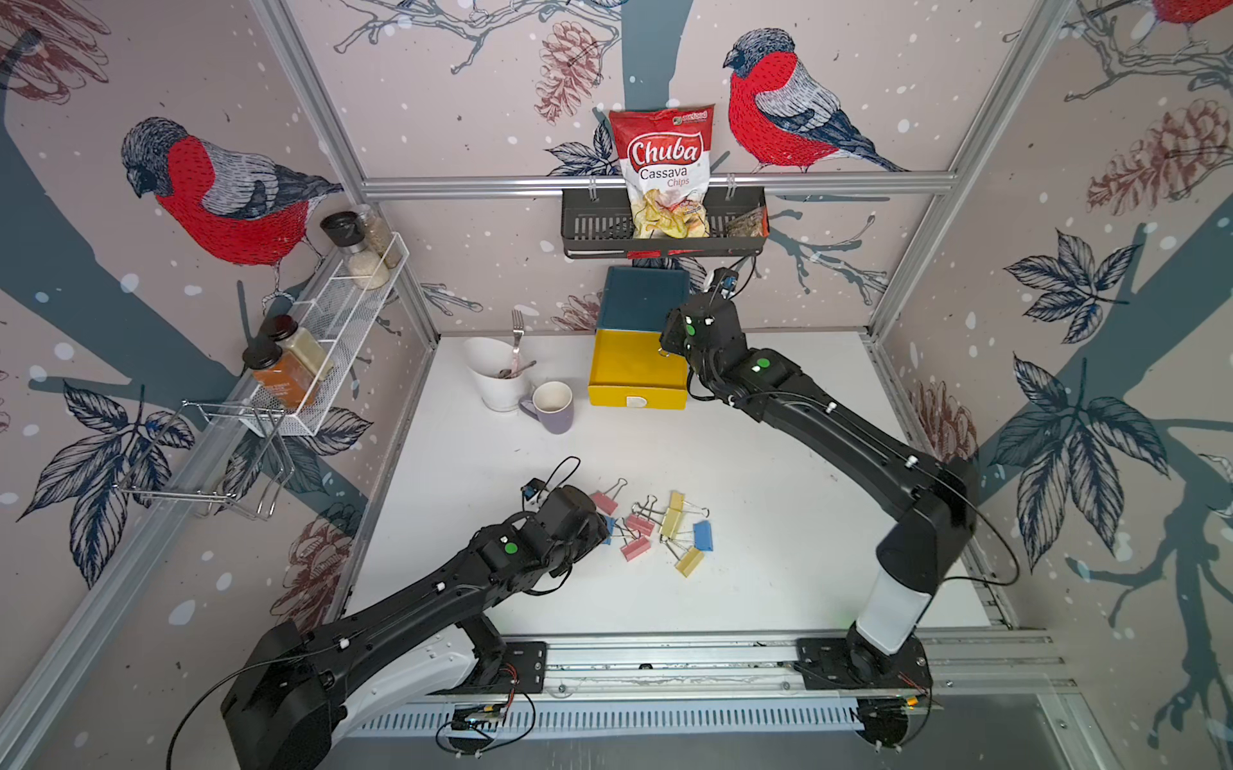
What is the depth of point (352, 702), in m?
0.477
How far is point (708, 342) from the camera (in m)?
0.595
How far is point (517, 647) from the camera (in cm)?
76.0
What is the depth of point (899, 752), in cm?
67.7
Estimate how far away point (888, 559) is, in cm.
49.8
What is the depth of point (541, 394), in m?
0.987
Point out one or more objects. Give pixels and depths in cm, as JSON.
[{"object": "pink binder clip", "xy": [630, 550], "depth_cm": 85.8}, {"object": "white wire spice shelf", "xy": [345, 295], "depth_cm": 86.5}, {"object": "black lid spice jar", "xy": [367, 269], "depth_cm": 84.2}, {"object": "white utensil cup", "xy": [490, 361], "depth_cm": 105.3}, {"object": "purple mug", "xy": [552, 402], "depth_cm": 101.5}, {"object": "metal fork", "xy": [517, 319], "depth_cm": 104.0}]
